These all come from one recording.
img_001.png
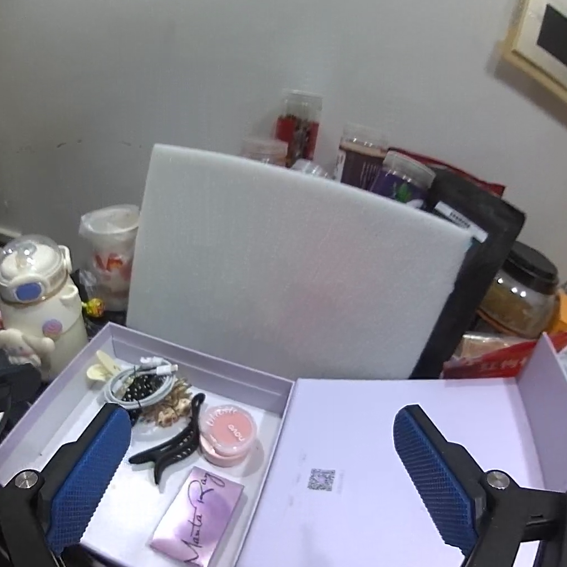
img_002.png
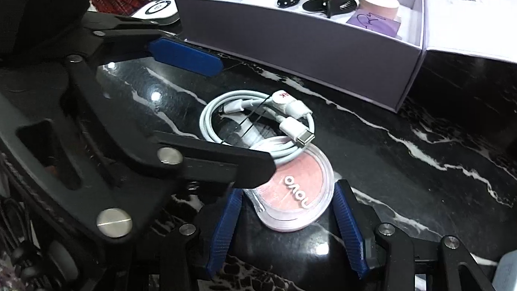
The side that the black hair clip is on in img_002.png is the right.
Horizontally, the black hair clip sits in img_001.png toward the left.
